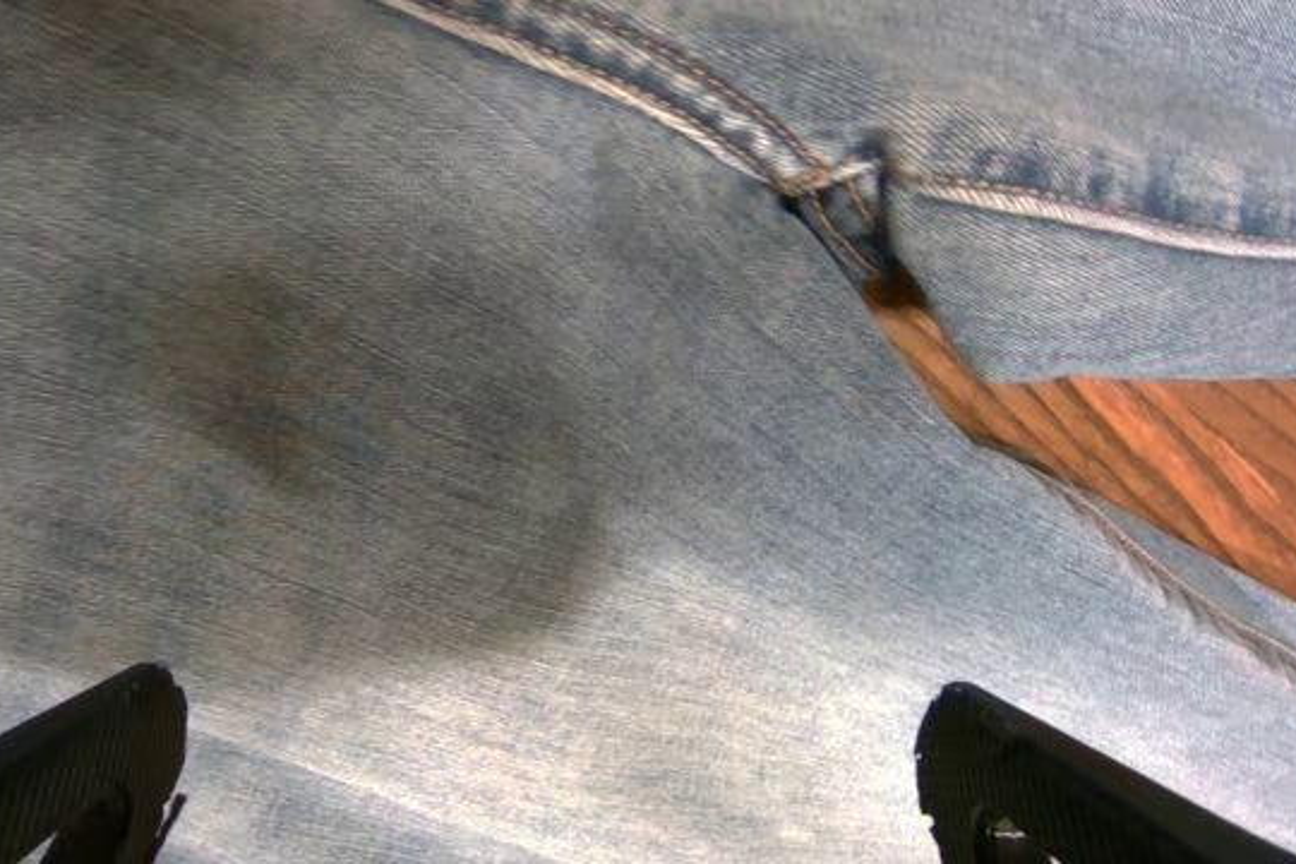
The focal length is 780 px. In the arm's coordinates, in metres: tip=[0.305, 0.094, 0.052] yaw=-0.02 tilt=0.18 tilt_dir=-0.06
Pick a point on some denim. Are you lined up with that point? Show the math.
Denim: at (354, 387)
Going straight down, the gripper lands at: (498, 481)
Error right in the picture ~ -0.024 m
Error up in the picture ~ 0.021 m
Picture right, in the arm's axes = (cos(yaw), sin(yaw)) = (cos(-0.02), sin(-0.02)) = (1.000, -0.020)
Picture up, in the arm's axes = (-sin(yaw), cos(yaw)) = (0.020, 1.000)
Move = error right * picture right + error up * picture up = -0.024 * (1.000, -0.020) + 0.021 * (0.020, 1.000) = (-0.024, 0.021) m
New position = tip + move = (0.305, 0.094) + (-0.024, 0.021) = (0.281, 0.115) m
Distance to move = sqrt((-0.024)**2 + 0.021**2) = 0.032 m
Lined up (within 0.02 m)? 0.032 >= 0.02, so no
